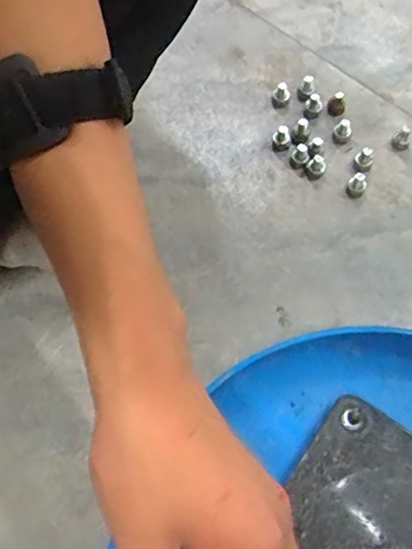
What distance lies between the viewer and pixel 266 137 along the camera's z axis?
0.43 m

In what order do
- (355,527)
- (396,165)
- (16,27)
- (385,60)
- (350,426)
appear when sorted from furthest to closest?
(385,60), (396,165), (350,426), (355,527), (16,27)

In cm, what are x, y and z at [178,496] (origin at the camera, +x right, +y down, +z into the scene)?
(-1.0, 8.4, 21.3)

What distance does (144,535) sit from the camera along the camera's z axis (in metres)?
0.21

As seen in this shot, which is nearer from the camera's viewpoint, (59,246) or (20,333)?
(59,246)

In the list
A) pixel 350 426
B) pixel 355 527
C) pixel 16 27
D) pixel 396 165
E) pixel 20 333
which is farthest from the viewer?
pixel 396 165

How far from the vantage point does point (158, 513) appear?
0.21 m

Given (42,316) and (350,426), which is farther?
(42,316)

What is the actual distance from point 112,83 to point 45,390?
198 millimetres

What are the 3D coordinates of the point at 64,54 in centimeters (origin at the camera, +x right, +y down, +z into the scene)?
(-5.6, -8.7, 22.0)

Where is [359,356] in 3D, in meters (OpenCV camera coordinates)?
(0.093, 0.049, 0.335)

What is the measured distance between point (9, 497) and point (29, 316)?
10.8 centimetres

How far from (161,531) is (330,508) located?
0.11 metres

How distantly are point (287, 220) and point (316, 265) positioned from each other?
41 mm

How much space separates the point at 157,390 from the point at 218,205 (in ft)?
0.70

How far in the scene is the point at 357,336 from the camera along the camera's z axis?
0.33 metres

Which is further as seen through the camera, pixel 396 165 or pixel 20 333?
pixel 396 165

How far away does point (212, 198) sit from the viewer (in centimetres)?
41.1

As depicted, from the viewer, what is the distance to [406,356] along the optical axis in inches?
13.05

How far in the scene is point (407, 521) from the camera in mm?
282

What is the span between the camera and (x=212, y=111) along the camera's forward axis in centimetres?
44.9

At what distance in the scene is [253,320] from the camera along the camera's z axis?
14.49 inches

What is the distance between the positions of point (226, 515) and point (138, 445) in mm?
43
